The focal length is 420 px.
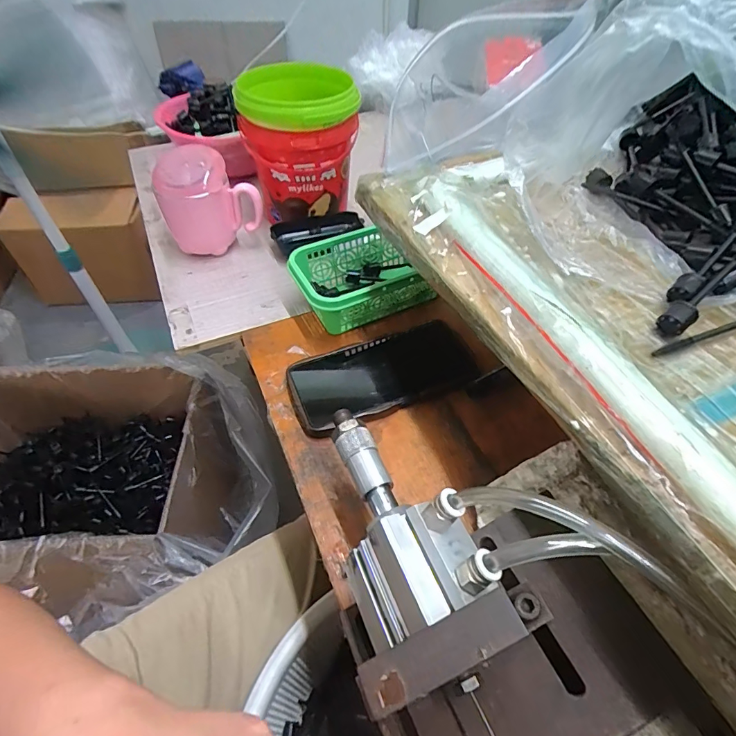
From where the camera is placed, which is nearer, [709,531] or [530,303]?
[709,531]

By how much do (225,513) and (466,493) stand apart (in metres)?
0.575

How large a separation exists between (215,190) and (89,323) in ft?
4.125

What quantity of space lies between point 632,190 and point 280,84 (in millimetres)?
406

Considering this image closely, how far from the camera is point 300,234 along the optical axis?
52.5 cm

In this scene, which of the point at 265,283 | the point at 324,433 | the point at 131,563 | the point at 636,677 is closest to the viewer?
the point at 636,677

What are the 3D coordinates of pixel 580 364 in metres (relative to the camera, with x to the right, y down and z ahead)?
(0.104, -0.002, 0.207)

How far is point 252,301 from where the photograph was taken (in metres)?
0.464

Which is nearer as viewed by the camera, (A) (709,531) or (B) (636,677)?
(A) (709,531)

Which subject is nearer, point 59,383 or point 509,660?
point 509,660

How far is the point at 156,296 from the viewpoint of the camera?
4.906 feet

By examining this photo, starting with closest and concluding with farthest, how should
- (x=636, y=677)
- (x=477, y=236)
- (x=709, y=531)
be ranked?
(x=709, y=531), (x=636, y=677), (x=477, y=236)

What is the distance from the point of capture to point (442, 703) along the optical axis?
218 millimetres

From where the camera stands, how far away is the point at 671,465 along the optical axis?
0.563 feet

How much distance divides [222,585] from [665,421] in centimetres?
41.1

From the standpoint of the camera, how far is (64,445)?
778 mm

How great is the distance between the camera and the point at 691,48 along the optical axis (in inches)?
7.60

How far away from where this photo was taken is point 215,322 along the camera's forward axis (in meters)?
0.441

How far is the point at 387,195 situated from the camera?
336 mm

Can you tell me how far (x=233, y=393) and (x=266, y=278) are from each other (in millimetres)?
265

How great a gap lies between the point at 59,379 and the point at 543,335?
82.0 centimetres

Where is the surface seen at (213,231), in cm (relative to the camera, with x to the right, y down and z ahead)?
(-17.9, -15.9, 49.2)

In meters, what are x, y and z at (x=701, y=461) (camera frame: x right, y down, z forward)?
(0.131, 0.037, 0.167)
